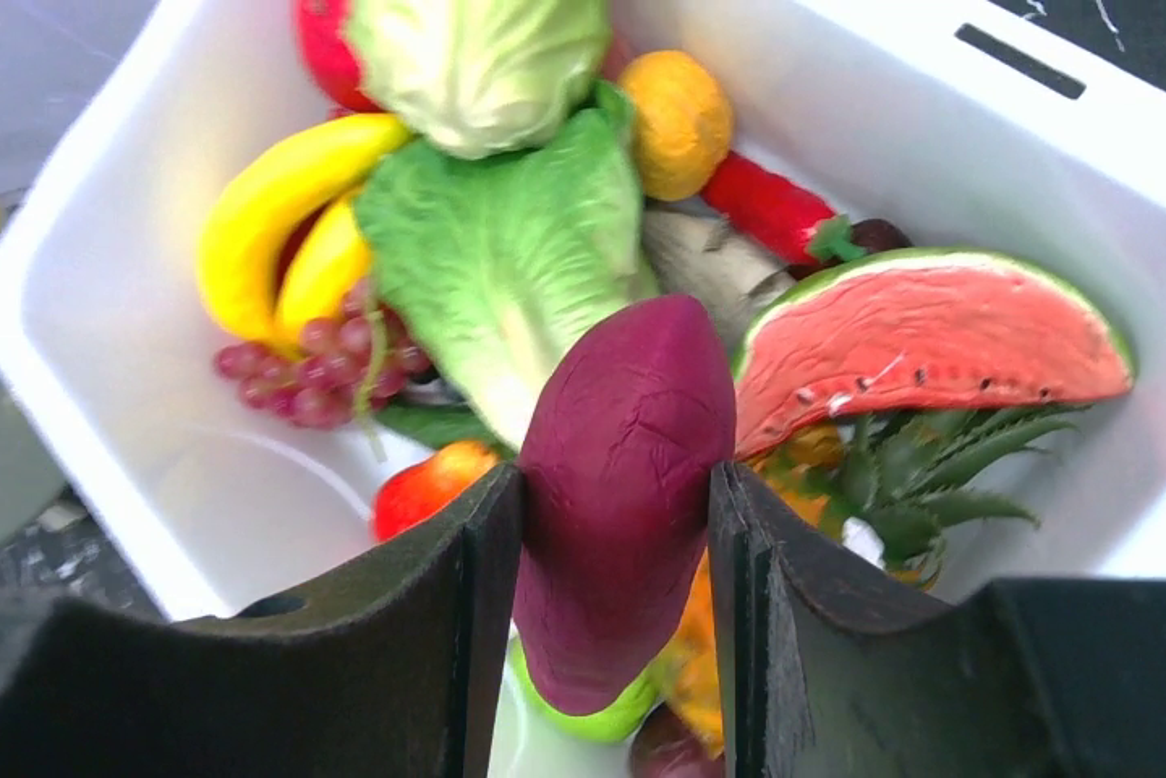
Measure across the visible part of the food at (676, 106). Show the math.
Physical size: about 6.0 cm
Opposite edges: (664, 51), (696, 191)
Apparent size = sqrt((696 - 664)^2 + (191 - 51)^2) = 144 px
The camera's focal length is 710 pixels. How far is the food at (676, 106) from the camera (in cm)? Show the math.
Distance = focal length * physical size / apparent size = 710 * 6.0 / 144 = 29.6 cm
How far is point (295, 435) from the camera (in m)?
0.38
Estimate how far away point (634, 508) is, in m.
0.13
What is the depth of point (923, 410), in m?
0.26
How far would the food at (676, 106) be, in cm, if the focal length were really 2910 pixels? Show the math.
Distance = focal length * physical size / apparent size = 2910 * 6.0 / 144 = 121.2 cm
